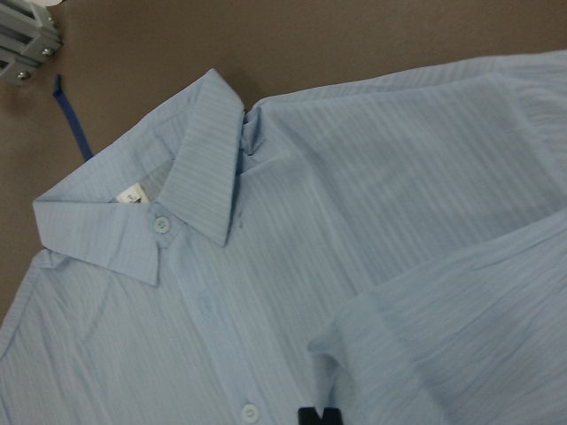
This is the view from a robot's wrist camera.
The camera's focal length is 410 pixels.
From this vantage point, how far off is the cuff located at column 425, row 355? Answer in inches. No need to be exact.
8 in

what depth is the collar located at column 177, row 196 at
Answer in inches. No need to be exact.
12 in

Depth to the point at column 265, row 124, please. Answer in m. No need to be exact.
0.28 m

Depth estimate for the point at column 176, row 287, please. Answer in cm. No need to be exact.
30 cm

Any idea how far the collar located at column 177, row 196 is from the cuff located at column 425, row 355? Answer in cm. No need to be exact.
19 cm

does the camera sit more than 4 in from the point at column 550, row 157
yep

